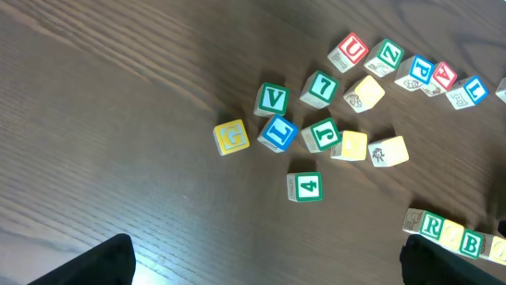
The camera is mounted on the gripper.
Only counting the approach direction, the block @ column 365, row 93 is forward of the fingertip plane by 10.6 inches.
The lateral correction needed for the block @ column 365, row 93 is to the right.
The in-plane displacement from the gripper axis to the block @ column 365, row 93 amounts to 4.6 inches to the right and 1.1 inches down.
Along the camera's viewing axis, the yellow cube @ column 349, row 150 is 13.4 inches out.
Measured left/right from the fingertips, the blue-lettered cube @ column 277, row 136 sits 0.5 inches to the right.
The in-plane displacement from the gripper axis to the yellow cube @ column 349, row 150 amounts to 3.7 inches to the right and 3.2 inches down.
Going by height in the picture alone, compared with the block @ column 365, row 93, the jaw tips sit lower.
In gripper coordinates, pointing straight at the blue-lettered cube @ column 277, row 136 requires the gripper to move down.
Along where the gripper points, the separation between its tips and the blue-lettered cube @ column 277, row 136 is 8.7 inches.
